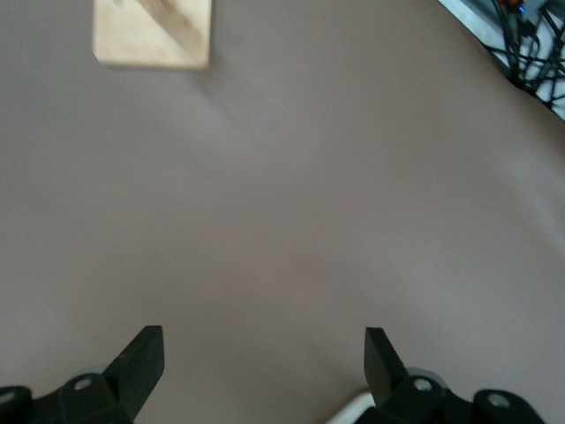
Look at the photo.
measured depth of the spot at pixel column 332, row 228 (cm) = 48.4
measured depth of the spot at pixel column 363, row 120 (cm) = 47.4
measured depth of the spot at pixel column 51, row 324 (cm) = 50.9
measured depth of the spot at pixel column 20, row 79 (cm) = 49.1
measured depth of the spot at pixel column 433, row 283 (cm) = 48.2
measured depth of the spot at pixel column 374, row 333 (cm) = 14.0
